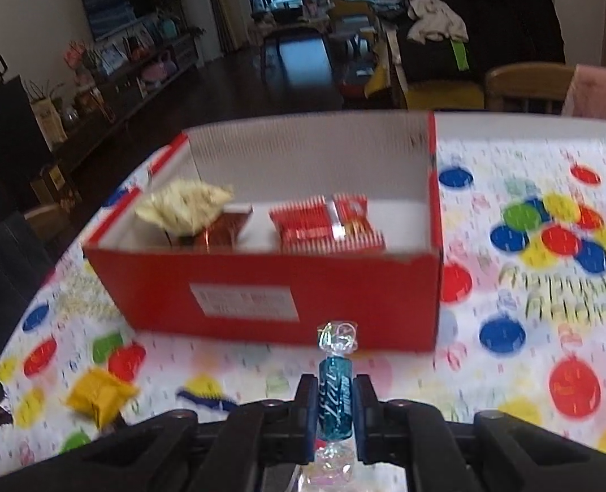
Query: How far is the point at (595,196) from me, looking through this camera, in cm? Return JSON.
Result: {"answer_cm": 41.2}
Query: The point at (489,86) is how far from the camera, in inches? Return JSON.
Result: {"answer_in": 30.1}
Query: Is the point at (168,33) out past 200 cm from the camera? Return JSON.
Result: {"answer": true}
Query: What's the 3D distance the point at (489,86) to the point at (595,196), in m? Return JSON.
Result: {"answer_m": 0.446}
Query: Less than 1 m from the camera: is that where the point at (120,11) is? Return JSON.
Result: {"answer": false}
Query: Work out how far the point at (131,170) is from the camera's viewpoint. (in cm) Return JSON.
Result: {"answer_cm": 249.3}
